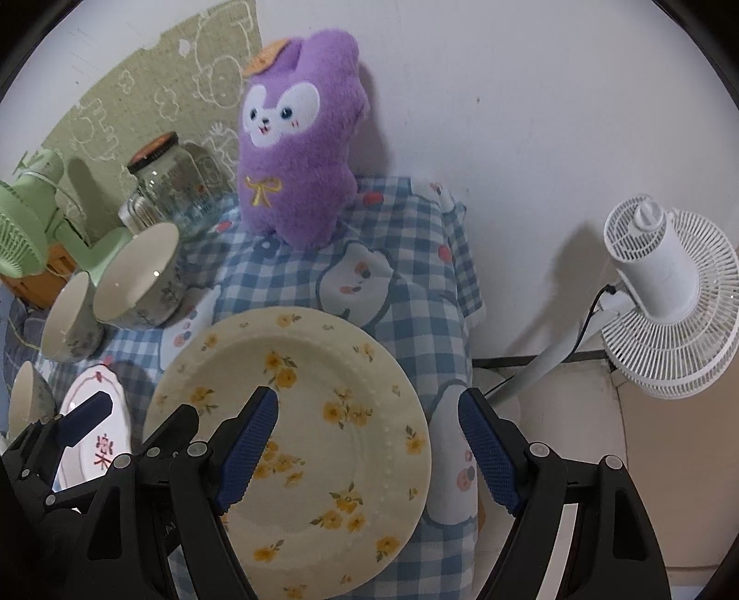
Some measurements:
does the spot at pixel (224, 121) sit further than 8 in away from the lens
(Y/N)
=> Y.
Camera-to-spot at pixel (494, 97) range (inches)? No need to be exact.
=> About 9 in.
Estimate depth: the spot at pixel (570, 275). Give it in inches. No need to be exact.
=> About 19 in.
